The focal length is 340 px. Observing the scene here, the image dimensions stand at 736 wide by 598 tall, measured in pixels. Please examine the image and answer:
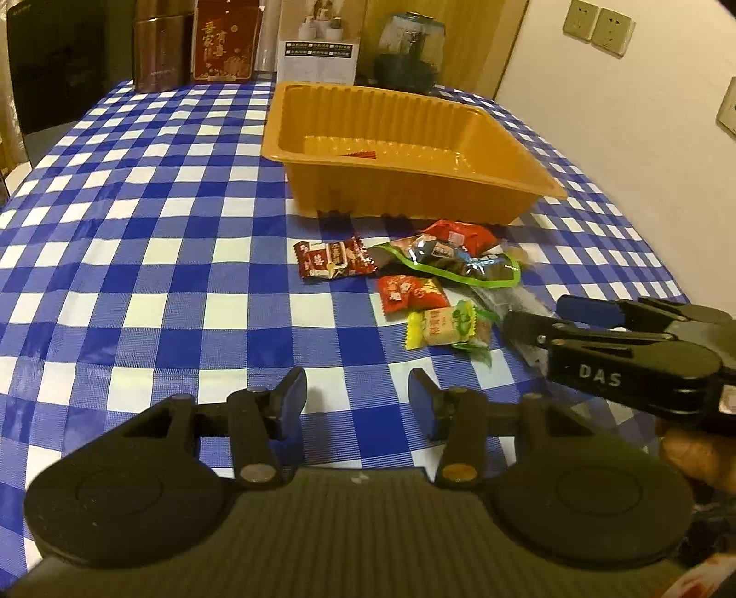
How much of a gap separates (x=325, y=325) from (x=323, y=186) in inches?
4.38

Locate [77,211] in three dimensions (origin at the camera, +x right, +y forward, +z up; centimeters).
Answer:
(-25.9, 23.0, 7.3)

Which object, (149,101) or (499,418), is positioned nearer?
(499,418)

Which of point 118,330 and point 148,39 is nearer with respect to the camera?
point 118,330

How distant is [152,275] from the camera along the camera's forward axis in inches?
8.13

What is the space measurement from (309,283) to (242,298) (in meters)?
0.05

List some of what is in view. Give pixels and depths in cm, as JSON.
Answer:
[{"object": "wall", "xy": [621, 115], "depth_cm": 39.9}, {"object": "green-edged bag", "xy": [455, 264], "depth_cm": 23.2}, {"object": "orange plastic tray", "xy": [414, 184], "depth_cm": 25.8}, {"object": "dark red packet", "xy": [333, 259], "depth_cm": 23.7}, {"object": "yellow-green candy", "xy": [448, 327], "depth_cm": 20.1}]

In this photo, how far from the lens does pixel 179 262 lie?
0.22 m

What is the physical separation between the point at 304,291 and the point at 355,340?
4.9 centimetres

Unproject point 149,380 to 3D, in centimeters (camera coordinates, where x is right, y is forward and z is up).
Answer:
(-11.6, 16.0, -5.0)

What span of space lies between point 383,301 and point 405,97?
0.936ft

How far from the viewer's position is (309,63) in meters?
0.47

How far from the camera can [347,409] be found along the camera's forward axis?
177mm

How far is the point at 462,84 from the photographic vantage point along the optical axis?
0.68m

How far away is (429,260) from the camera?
0.23 m

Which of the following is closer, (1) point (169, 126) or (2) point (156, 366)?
(2) point (156, 366)

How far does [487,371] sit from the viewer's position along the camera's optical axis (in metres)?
0.21

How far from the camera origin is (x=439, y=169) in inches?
9.45
